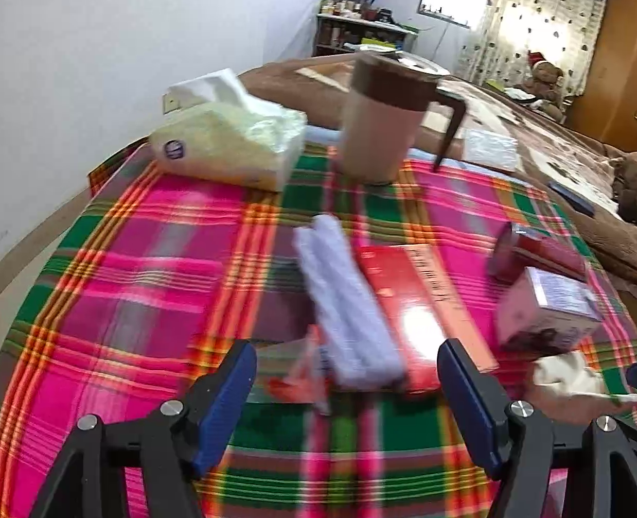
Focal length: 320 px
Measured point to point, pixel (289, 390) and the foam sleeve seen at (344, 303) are 56 millimeters apart.
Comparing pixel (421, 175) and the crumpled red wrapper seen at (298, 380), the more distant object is pixel (421, 175).
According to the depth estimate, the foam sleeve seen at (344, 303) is 172 millimeters from the camera.
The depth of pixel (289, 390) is 141 millimeters.
